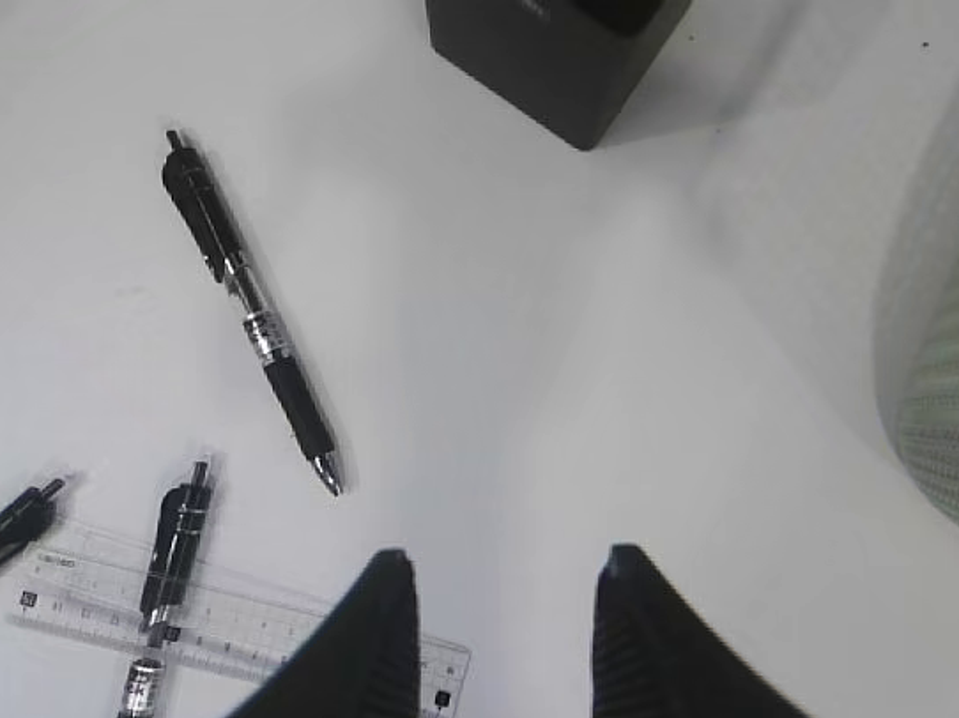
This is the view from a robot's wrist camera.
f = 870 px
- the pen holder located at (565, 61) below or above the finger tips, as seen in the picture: above
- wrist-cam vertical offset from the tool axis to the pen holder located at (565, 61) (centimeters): up 5.5
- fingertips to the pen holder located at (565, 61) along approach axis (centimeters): 17.8
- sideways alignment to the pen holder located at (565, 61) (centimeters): right 2.2
